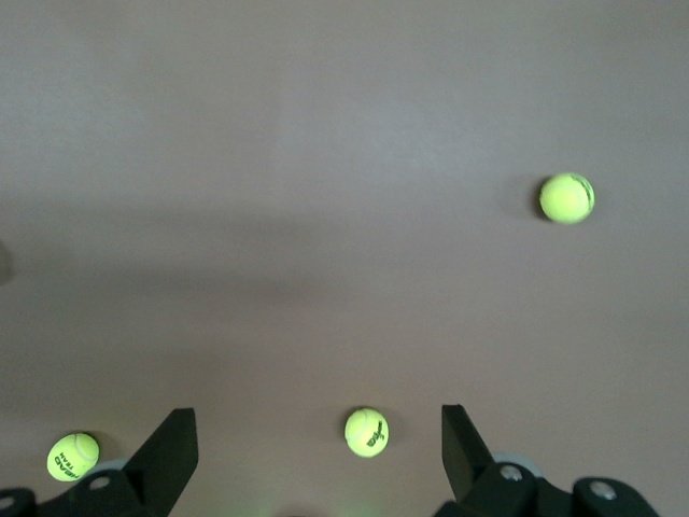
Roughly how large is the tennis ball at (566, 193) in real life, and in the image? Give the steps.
Real size ≈ 6.7 cm
Edge pixels: (566, 173), (566, 223)
Apparent size = 223 - 173 = 50 px
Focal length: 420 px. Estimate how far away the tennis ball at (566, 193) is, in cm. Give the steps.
Depth = focal length * real size / apparent size = 420 * 6.7 / 50 = 56.3 cm
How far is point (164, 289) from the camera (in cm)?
63.2
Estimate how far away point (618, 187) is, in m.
0.61
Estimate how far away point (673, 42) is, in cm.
56.7
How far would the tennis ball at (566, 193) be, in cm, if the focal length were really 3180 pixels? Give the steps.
Depth = focal length * real size / apparent size = 3180 * 6.7 / 50 = 426.1 cm
